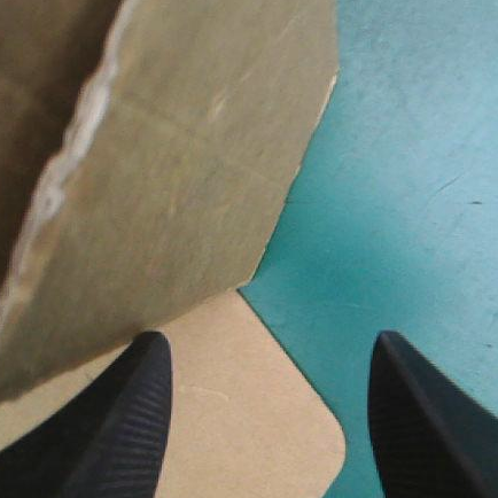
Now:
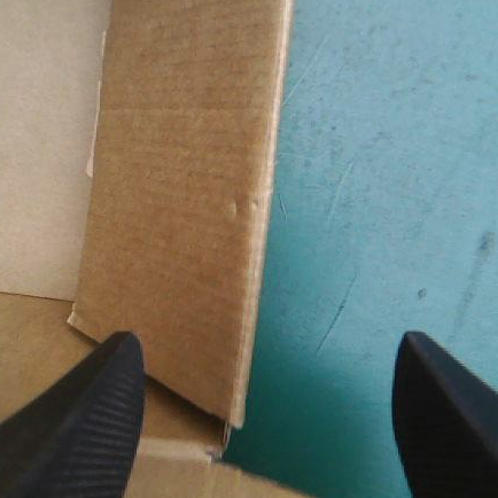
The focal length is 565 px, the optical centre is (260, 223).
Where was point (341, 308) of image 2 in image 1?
out of view
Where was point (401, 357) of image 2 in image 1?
on the gripper
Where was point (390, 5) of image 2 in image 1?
out of view
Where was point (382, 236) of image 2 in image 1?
out of view
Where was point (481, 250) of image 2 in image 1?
out of view
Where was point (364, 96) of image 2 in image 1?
out of view
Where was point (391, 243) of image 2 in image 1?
out of view
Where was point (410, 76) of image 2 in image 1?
out of view
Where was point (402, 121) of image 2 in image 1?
out of view
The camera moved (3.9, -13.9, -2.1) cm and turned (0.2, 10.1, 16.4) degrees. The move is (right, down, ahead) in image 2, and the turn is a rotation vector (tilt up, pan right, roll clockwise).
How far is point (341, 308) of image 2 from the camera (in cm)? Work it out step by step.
Match in image 1: out of view, so can't triangulate
Estimated depth ~ 26.0 cm
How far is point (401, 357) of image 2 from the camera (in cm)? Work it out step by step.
Match in image 1: it moves with the camera, so can't triangulate
Estimated depth ~ 11.6 cm
